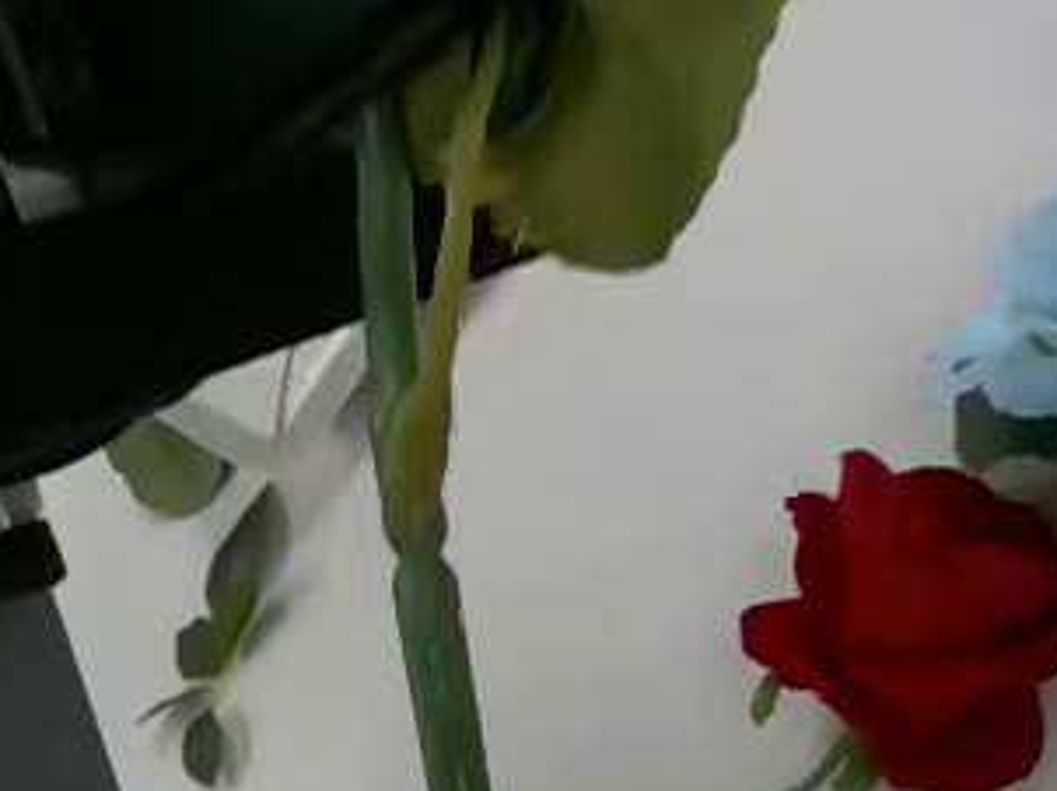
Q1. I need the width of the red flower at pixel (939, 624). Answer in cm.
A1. 7.2 cm.

